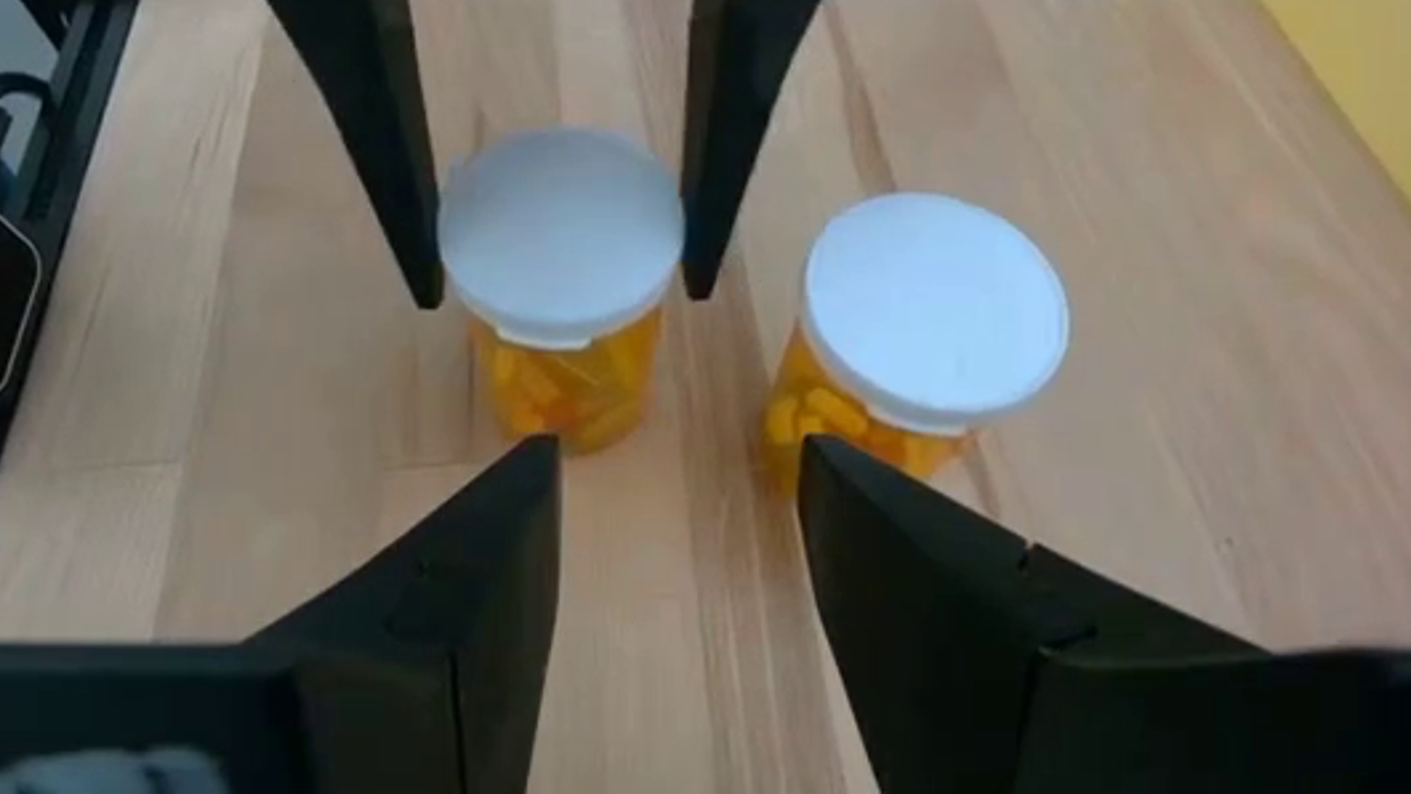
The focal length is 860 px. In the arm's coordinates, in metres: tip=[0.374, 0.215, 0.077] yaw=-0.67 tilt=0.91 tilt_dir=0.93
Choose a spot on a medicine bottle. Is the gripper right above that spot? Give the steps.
Medicine bottle: pixel (560, 235)
Spot straight below the gripper: (661, 621)
Gap right in the picture ≈ -0.018 m
Gap up in the picture ≈ 0.052 m
Picture right, in the arm's axes = (cos(yaw), sin(yaw)) = (cos(-0.67), sin(-0.67)) = (0.784, -0.621)
Picture up, in the arm's axes = (-sin(yaw), cos(yaw)) = (0.621, 0.784)
Move = gap right · picture right + gap up · picture up = -0.018 · (0.784, -0.621) + 0.052 · (0.621, 0.784) = (0.018, 0.052) m
Goal = tip + move = (0.374, 0.215) + (0.018, 0.052) = (0.392, 0.267) m
Distance to move = √(0.018² + 0.052²) = 0.055 m
Lined up (within 0.02 m)? 0.055 ≥ 0.02, so no
